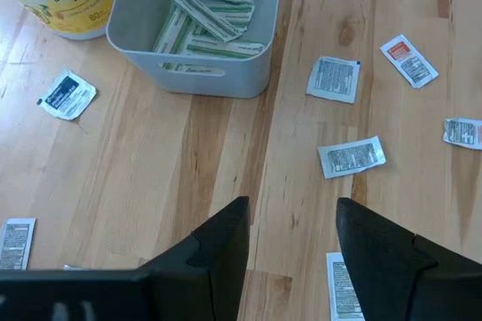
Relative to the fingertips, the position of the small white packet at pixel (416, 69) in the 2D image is higher.
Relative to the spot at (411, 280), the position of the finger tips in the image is higher.
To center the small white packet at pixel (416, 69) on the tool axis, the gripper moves 144 millimeters to the right and 44 millimeters up.
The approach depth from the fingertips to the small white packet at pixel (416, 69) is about 226 millimeters.
